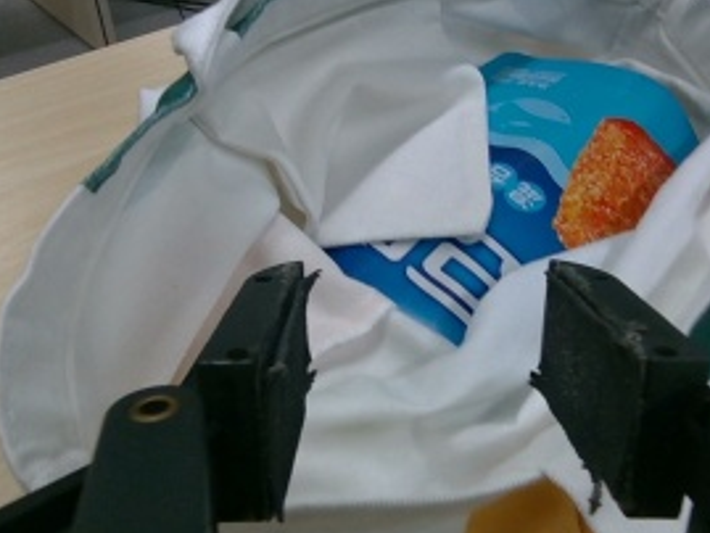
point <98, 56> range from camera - 0.444 m
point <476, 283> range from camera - 0.215 m
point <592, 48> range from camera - 0.297 m
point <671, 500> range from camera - 0.073 m
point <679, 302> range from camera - 0.202 m
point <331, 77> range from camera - 0.255 m
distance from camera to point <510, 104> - 0.268 m
